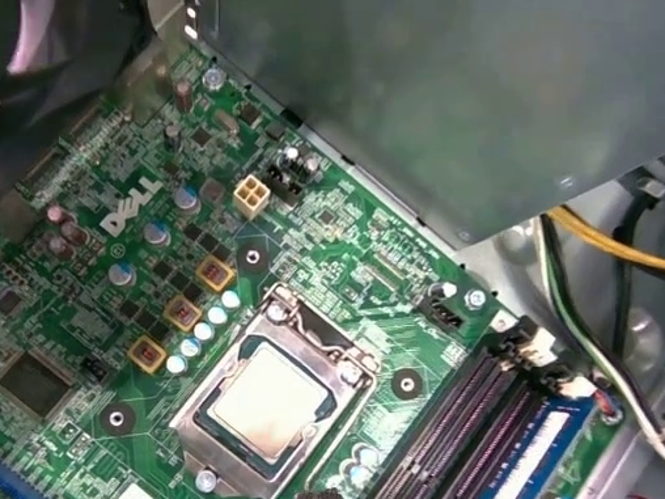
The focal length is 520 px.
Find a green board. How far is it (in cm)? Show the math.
Pixel: (351, 257)
Edges: (38, 226), (366, 483)
Size in pixels = sqrt((366 - 38)^2 + (483 - 226)^2) = 417 px
True size: about 15.1 cm
Distance = focal length * true size / size in pixels = 520 * 15.1 / 417 = 18.8 cm
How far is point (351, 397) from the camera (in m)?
0.190
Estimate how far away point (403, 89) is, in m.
0.156
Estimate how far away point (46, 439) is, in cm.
17.8
